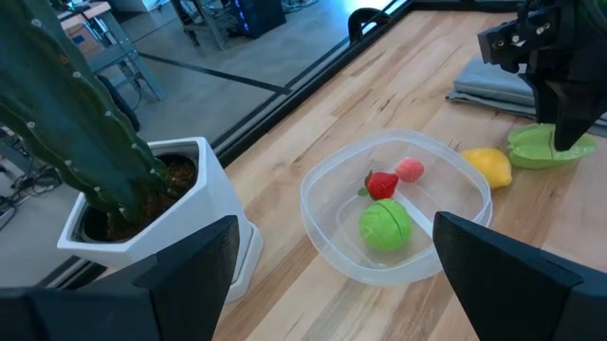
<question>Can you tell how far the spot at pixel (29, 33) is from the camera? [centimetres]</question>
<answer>Around 16.7 centimetres.</answer>
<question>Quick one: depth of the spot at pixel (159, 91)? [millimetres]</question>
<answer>Around 3025 millimetres.</answer>
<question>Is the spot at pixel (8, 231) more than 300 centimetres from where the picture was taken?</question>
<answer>No.</answer>
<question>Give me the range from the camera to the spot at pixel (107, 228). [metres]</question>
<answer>Around 0.274 metres.</answer>
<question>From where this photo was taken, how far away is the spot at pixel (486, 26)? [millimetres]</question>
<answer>Around 589 millimetres.</answer>
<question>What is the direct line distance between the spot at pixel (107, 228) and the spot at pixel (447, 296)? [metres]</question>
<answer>Around 0.312 metres.</answer>
